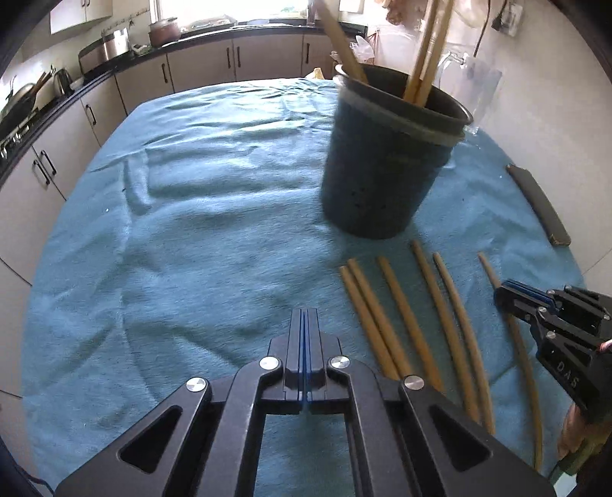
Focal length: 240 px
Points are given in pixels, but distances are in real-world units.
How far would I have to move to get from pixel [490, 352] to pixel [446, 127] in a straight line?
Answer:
153 millimeters
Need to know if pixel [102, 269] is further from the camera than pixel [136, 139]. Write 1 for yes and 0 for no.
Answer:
0
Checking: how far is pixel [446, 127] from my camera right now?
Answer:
83 millimeters
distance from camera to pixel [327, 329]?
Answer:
128 millimeters
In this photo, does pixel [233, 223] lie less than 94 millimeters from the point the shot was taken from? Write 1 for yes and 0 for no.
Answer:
0
